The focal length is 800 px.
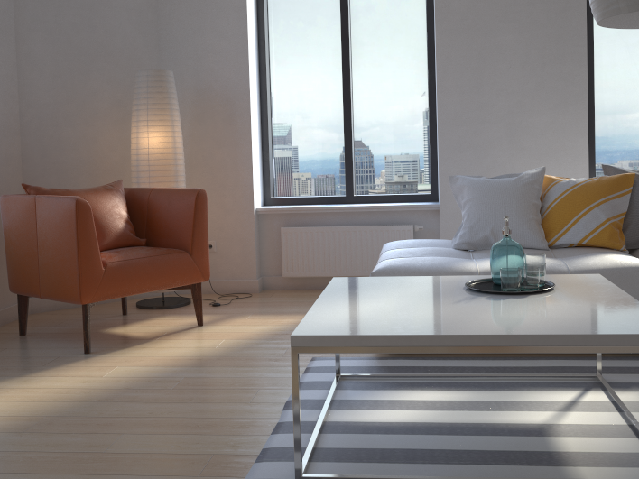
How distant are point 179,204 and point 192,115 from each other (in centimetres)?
125

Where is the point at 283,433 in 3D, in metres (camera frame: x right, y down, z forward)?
(-0.12, 0.66, 2.78)

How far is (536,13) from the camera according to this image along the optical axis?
5.27 metres

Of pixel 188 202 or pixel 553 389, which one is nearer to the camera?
pixel 553 389

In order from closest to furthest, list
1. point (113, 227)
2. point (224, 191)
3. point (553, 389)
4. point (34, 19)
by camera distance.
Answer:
point (553, 389) → point (113, 227) → point (34, 19) → point (224, 191)

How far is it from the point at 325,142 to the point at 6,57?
90.3 inches

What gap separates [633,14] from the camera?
3.02m

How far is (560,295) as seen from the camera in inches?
110

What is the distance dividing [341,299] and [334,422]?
0.44 metres

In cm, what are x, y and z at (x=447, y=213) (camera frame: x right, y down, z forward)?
(88, -18, 549)

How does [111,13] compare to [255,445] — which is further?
[111,13]

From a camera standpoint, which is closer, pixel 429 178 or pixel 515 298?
pixel 515 298

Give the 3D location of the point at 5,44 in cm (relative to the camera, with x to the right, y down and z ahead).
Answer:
(-194, -121, 492)

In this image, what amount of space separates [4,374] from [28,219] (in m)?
0.91

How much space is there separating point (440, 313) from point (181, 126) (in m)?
3.55

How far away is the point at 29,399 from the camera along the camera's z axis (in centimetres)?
333

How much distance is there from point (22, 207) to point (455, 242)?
234 centimetres

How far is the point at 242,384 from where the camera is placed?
3.44 meters

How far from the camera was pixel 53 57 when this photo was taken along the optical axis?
5.19 m

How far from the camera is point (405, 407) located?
3.02 metres

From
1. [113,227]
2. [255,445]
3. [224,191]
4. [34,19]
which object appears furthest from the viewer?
[224,191]

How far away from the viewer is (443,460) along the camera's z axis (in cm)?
249

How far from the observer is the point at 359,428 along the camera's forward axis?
281 cm
